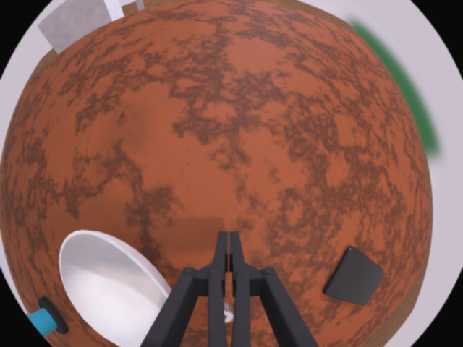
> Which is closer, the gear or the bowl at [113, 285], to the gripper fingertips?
gear
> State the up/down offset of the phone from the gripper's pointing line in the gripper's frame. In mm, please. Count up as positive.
-90
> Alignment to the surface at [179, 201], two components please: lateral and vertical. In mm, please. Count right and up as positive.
[-46, +24]
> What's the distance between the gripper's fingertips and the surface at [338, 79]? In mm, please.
319
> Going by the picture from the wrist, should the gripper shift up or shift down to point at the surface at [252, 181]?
up
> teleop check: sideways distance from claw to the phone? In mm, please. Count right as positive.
+173
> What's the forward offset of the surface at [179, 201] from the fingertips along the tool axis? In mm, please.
26
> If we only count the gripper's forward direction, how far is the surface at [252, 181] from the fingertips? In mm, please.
40
